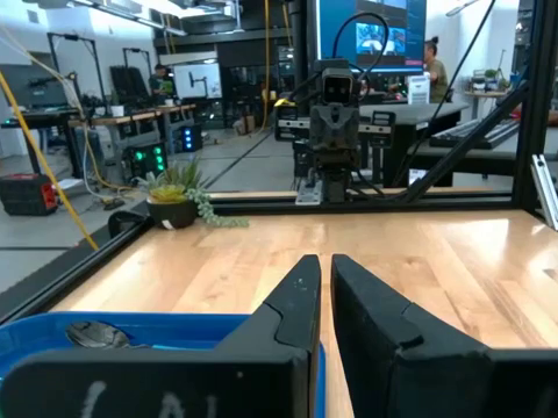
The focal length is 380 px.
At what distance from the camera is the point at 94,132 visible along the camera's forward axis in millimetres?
4638

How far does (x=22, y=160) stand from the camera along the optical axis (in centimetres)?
532.6

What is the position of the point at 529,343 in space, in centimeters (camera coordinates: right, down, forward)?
(24.3, 13.0, 35.2)

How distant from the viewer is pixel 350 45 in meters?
1.178

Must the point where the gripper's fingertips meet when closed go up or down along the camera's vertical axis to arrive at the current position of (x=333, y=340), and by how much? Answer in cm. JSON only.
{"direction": "down", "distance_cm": 11.5}

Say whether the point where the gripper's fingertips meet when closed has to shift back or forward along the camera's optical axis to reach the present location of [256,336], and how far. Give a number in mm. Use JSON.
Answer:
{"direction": "back", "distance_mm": 47}

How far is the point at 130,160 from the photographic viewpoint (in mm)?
4751

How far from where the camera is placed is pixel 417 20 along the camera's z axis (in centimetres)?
143.0

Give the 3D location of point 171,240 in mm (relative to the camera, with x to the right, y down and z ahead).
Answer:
(-190, 57, 673)

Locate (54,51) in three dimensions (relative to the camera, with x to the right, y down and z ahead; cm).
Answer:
(-261.5, -183.5, 444.5)

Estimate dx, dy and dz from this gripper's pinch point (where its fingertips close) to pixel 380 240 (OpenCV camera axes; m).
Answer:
(0.153, 0.032, 0.500)

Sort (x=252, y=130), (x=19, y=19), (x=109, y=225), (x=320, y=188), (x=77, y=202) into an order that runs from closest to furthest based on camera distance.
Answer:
(x=109, y=225), (x=320, y=188), (x=77, y=202), (x=19, y=19), (x=252, y=130)

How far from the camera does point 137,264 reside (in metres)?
0.592

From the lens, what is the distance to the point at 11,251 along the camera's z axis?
289.2cm

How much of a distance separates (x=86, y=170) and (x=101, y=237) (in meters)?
1.907

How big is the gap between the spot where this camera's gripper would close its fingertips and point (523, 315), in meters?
0.392

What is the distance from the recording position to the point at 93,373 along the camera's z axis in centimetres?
3.6

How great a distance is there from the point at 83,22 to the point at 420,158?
539.1 centimetres

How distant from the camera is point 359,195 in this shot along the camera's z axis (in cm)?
77.9

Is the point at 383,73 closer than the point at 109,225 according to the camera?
No

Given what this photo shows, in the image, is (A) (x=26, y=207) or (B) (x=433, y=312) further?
(A) (x=26, y=207)

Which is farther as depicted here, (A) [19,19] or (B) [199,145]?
(B) [199,145]

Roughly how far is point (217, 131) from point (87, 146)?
2110 millimetres

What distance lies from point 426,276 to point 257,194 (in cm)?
48.3

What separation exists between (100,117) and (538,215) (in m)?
4.803

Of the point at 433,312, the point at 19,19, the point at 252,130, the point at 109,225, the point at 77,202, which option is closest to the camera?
the point at 433,312

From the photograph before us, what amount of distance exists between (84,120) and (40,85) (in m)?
0.692
